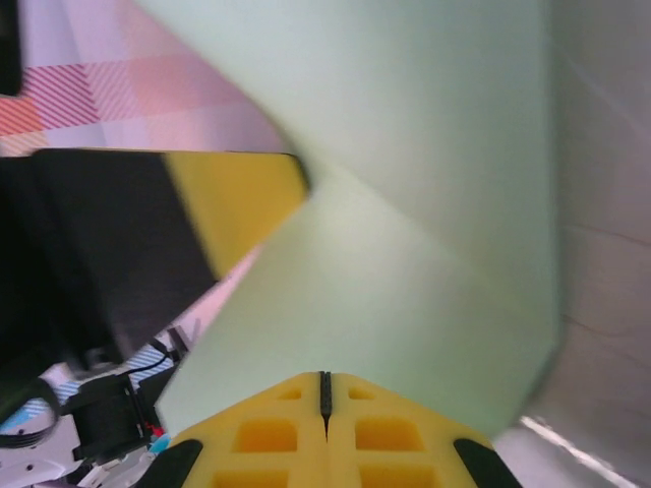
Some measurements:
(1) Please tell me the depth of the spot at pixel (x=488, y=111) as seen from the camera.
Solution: 6.7 centimetres
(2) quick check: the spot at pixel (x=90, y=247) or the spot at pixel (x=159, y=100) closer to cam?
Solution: the spot at pixel (x=90, y=247)
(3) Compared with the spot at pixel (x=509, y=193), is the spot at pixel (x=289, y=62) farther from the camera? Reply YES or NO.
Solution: YES
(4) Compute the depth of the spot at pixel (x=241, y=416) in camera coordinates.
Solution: 7.0 centimetres
